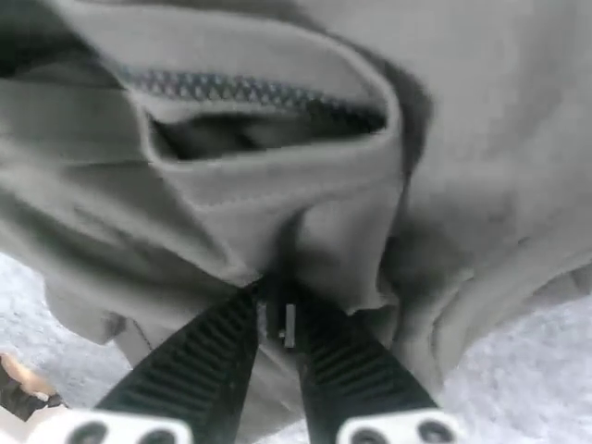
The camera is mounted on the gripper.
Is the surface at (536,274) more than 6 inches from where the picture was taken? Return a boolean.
false
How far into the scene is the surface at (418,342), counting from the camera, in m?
0.121
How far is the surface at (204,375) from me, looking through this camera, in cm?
9.0
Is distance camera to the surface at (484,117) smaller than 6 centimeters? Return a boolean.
false
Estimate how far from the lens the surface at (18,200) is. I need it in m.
0.126
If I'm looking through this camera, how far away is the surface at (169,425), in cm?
7.3
